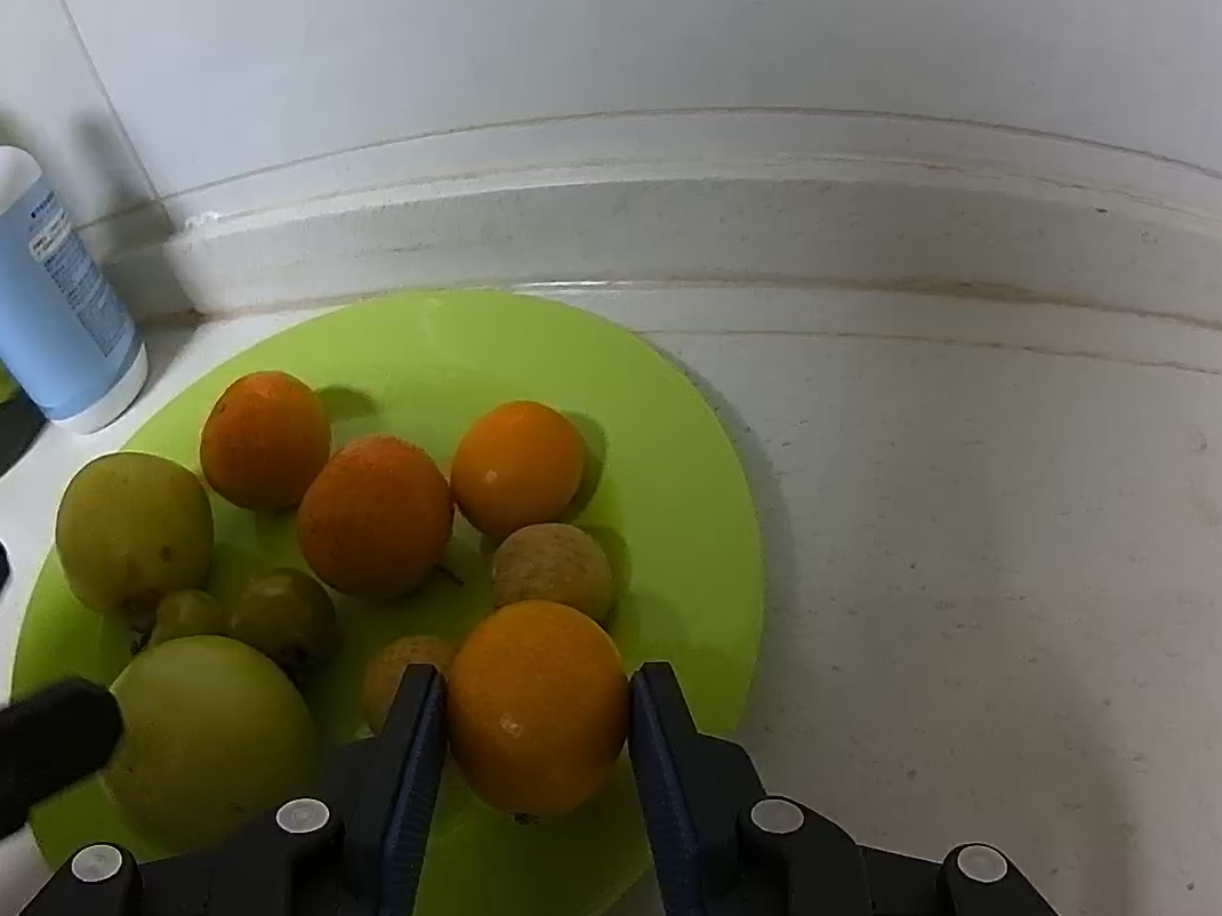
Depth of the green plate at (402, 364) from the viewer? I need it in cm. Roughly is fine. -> 23 centimetres
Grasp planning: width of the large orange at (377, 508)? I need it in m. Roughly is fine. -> 0.04 metres
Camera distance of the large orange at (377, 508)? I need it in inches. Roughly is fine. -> 6 inches
